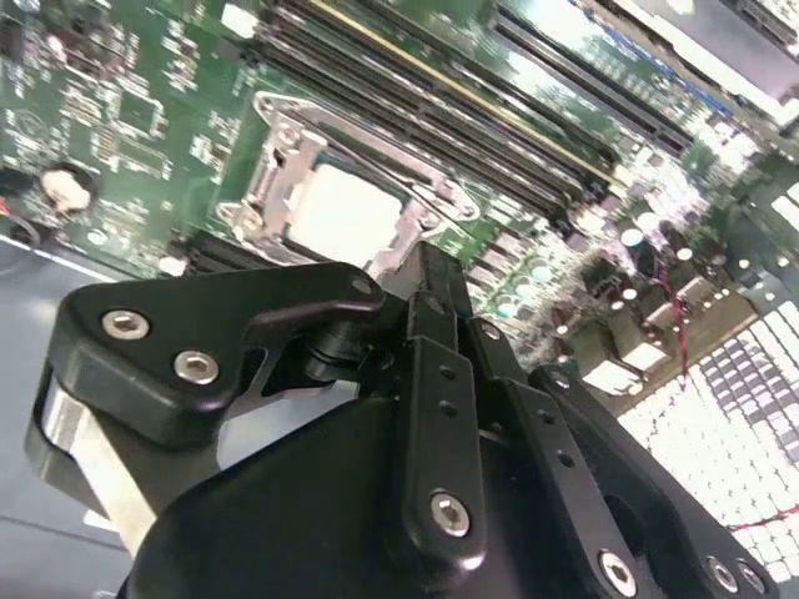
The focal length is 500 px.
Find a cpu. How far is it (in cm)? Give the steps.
Location: (343, 212)
Edges: (298, 195), (390, 240)
Apparent size = √((390 - 298)² + (240 - 195)²) = 102 px
Real size ≈ 4.5 cm
Distance = focal length · real size / apparent size = 500 · 4.5 / 102 = 22.1 cm
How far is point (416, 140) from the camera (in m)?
0.198
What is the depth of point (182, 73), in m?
0.188
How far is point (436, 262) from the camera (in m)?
0.147
